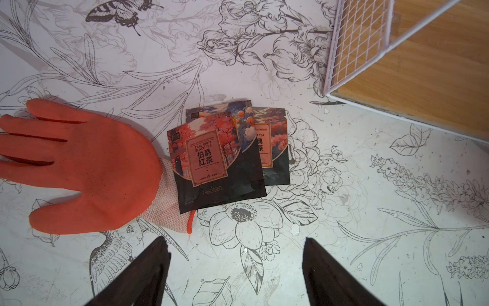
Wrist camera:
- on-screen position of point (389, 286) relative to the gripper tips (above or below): below
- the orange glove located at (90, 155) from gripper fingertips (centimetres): 18
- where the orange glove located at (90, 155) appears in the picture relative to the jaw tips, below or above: above
